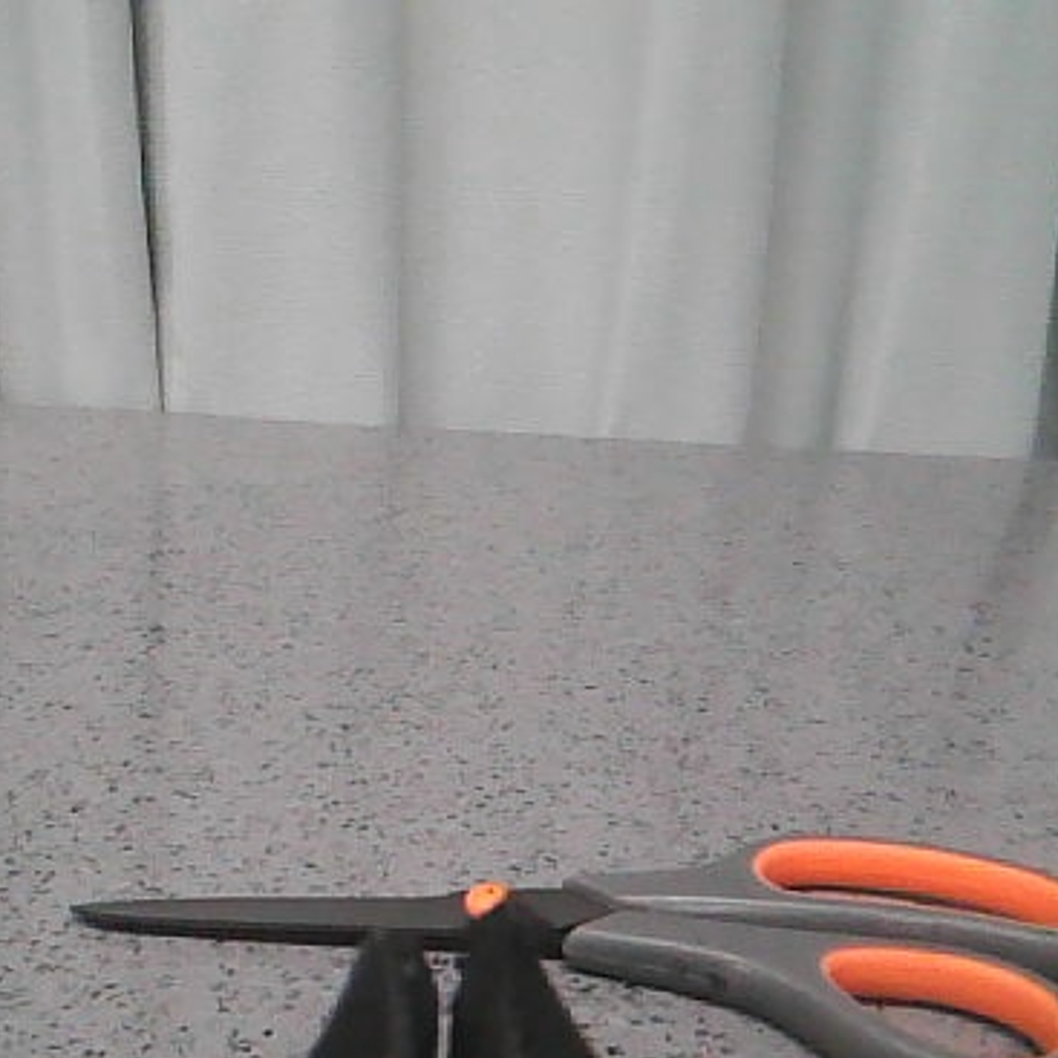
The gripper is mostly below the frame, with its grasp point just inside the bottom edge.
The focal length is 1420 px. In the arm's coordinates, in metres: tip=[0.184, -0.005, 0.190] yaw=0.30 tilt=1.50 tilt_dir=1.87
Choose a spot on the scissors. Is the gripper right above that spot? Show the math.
Scissors: at (797, 929)
Going straight down, the gripper lands: below the picture
Error right in the picture ≈ 0.077 m
Error up in the picture ≈ 0.138 m
Picture right, in the arm's axes = (cos(yaw), sin(yaw)) = (cos(0.30), sin(0.30)) = (0.955, 0.296)
Picture up, in the arm's axes = (-sin(yaw), cos(yaw)) = (-0.296, 0.955)
Move = error right × picture right + error up × picture up = 0.077 × (0.955, 0.296) + 0.138 × (-0.296, 0.955) = (0.033, 0.155) m
New position = tip + move = (0.184, -0.005) + (0.033, 0.155) = (0.217, 0.150) m
Distance to move = √(0.033² + 0.155²) = 0.158 m
Lined up (within 0.02 m)? 0.158 ≥ 0.02, so no
